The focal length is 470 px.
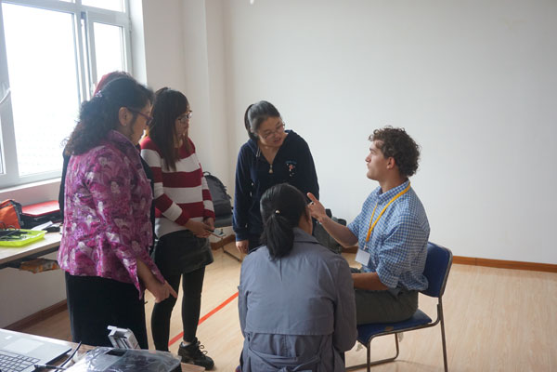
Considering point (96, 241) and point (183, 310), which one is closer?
point (96, 241)

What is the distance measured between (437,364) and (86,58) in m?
3.16

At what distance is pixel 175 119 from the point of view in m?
2.08

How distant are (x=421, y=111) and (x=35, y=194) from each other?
3.03 metres

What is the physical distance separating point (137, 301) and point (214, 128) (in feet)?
9.74

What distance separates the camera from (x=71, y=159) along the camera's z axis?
5.04 ft

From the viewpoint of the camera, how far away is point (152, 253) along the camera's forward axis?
211cm

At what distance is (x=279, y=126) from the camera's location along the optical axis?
2182mm

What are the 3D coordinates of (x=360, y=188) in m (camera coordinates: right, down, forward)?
(0.75, 0.02, 4.29)

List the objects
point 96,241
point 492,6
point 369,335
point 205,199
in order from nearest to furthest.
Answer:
1. point 96,241
2. point 369,335
3. point 205,199
4. point 492,6

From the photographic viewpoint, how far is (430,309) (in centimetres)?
319

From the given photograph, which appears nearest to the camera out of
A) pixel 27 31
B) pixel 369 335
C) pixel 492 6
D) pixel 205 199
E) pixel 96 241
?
pixel 96 241

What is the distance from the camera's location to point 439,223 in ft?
13.5

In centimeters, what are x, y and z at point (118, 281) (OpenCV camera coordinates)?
(-54, 32, 159)

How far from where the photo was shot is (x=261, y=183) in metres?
2.27

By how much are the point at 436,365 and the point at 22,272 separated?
2537 mm

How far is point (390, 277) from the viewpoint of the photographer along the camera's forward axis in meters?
1.85

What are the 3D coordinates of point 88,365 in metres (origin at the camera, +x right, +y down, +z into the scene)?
(-0.46, 0.43, 1.14)

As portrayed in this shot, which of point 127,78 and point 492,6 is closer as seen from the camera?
point 127,78

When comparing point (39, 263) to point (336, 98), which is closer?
point (39, 263)

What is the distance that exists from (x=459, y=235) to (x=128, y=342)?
3.46 metres

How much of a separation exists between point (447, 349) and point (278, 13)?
3.16 m

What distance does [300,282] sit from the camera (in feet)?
4.60
